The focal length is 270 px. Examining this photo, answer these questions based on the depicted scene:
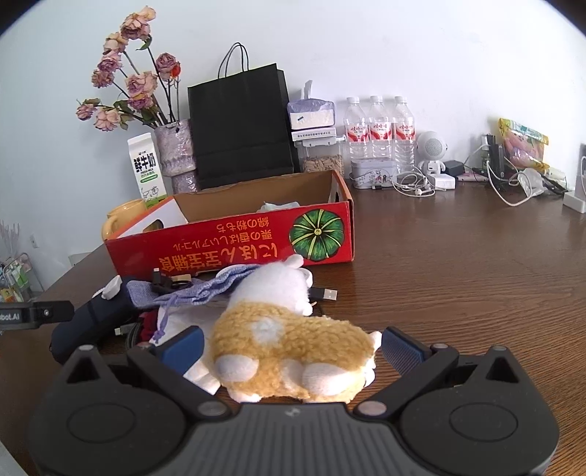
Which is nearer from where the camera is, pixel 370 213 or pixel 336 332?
pixel 336 332

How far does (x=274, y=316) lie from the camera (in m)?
0.161

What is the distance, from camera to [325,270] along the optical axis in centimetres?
30.9

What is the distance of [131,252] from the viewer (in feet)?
1.034

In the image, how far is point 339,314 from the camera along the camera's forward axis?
0.240 m

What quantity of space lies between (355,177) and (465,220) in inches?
11.36

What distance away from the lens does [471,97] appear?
21.45 inches

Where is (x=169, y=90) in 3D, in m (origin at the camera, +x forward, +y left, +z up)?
(0.536, 0.316, 0.440)

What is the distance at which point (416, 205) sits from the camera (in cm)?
46.8

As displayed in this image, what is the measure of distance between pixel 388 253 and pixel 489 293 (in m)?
0.136

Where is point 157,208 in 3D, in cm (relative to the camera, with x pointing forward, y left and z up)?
(45.1, 25.1, 10.2)

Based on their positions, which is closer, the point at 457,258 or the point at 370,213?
the point at 457,258

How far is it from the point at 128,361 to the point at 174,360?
0.077ft

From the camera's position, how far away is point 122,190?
84.7cm

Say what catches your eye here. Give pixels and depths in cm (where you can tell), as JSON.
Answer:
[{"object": "dark zip pouch", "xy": [92, 322], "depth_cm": 22.1}, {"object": "lilac drawstring bag", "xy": [198, 289]}, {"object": "yellow-and-white plush toy", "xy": [289, 337], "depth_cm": 14.8}, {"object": "red cardboard box", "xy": [234, 245], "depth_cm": 30.3}]

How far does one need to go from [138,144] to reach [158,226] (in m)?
0.343

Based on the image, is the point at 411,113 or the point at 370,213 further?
the point at 411,113

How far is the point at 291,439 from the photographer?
0.046m
